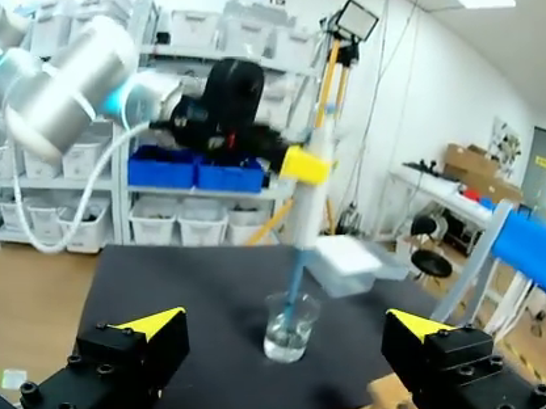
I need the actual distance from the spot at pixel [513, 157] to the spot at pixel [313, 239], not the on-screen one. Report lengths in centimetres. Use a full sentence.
From the spot at pixel [513, 157] to the spot at pixel [313, 239] it is 536.5cm.

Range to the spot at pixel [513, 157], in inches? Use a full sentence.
The distance between the lens and the spot at pixel [513, 157] is 137.0in.

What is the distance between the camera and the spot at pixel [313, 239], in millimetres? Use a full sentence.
The distance between the lens and the spot at pixel [313, 239] is 276mm.

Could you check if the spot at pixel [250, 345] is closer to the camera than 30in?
yes

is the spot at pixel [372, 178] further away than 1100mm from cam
yes

